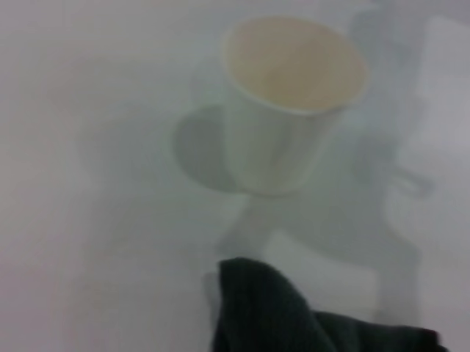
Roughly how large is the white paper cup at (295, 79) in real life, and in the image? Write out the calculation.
True span ≈ 9.4 cm
Endpoints: (293, 18), (299, 186)
Span in the image = √((299 − 293)² + (186 − 18)²) = 168 px
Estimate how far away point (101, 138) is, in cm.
27.0
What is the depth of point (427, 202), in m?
0.276
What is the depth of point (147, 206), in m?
0.247
